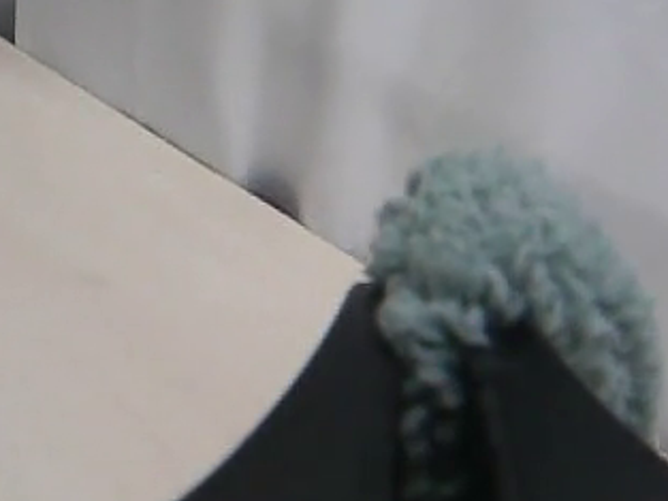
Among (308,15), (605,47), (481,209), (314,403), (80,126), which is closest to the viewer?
(314,403)

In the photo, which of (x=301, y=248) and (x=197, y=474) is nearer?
(x=197, y=474)

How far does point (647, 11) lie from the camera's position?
45.6 cm

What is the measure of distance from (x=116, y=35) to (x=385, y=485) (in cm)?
62.0

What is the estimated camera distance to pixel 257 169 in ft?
2.139

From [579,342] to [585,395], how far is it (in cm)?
2.8

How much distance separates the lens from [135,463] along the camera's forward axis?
1.654 ft

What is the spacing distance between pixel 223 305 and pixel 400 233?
1.569 ft

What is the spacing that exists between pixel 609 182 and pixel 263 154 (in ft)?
0.735

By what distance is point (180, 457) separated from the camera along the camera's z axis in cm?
51.0

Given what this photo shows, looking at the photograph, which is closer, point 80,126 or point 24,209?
point 24,209

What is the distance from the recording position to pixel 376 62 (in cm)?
55.8

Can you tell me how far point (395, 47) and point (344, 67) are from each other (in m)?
0.037

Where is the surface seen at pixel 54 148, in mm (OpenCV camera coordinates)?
(-173, -64, 659)

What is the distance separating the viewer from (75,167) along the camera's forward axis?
64.8cm

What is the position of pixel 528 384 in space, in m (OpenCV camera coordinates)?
(0.017, 0.011, 0.091)

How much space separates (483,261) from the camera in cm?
10.8

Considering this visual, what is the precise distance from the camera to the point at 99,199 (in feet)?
2.071

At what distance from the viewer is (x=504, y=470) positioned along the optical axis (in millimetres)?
78

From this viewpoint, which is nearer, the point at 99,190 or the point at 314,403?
the point at 314,403

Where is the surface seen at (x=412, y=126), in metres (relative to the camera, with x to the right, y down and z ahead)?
(0.043, -0.067, 0.565)

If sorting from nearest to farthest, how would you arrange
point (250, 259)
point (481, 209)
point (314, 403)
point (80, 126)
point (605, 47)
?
point (314, 403)
point (481, 209)
point (605, 47)
point (250, 259)
point (80, 126)

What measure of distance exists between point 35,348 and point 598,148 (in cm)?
29.5
